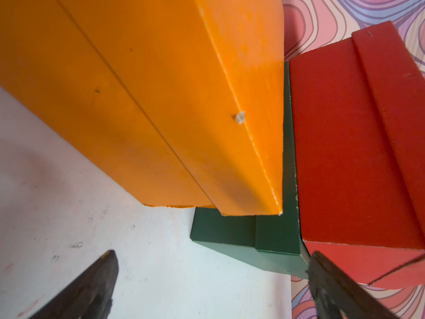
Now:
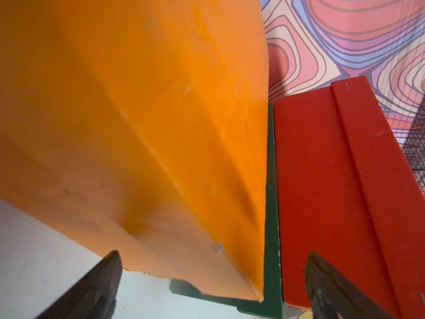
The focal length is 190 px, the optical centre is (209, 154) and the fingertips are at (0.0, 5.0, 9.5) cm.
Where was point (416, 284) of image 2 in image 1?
out of view
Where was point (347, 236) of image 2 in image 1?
[368, 176]
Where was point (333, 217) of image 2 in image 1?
[354, 160]
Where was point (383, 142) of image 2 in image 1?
[410, 83]
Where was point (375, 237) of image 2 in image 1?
[399, 174]
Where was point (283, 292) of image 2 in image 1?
[301, 231]
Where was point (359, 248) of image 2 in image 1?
[381, 185]
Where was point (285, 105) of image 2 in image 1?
[302, 61]
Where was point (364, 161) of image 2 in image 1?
[388, 104]
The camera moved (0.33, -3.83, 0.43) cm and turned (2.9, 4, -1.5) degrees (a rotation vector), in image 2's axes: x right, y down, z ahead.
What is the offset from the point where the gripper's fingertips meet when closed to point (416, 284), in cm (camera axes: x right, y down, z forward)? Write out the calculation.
Match in image 1: out of view, so can't triangulate
Estimated depth ≈ 13.5 cm
Right of the camera ≈ 14.7 cm
Down from the camera ≈ 8.7 cm
From the fingertips = (right, down, depth) - fingertips = (14.7, 8.7, 13.5) - (0.0, 5.0, 9.5) = (14.7, 3.7, 4.0) cm
Would closing now pinch that exact spot? no
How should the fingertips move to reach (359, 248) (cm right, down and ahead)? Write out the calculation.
Match in image 1: (381, 185)
Lens distortion: small, but non-square pixels can throw off triangulation
Estimated depth ≈ 16.1 cm
Right of the camera ≈ 12.7 cm
Down from the camera ≈ 7.4 cm
From the fingertips = (right, down, depth) - fingertips = (12.7, 7.4, 16.1) - (0.0, 5.0, 9.5) = (12.7, 2.4, 6.6) cm
Would closing now pinch that exact spot? no
